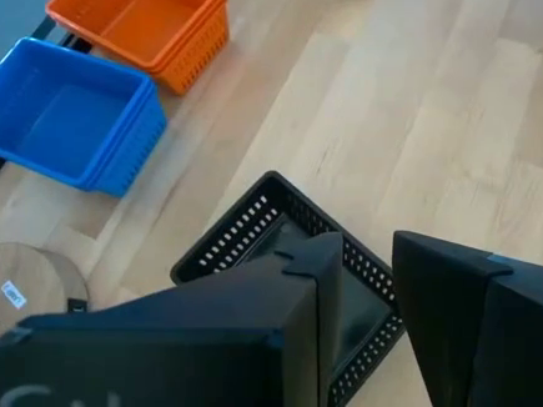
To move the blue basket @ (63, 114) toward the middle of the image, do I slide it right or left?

right

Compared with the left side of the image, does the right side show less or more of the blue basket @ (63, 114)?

less

